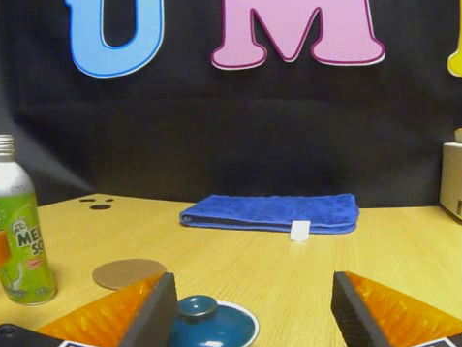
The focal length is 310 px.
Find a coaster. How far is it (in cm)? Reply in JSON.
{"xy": [128, 272], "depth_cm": 34.4}
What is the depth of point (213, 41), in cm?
67.0
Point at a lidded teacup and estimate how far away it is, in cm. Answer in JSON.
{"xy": [209, 335], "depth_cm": 14.9}
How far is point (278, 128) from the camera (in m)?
0.69
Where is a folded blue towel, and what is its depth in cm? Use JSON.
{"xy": [271, 212], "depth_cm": 60.4}
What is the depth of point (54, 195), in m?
0.81
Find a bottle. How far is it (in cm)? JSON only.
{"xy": [17, 236], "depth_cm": 21.1}
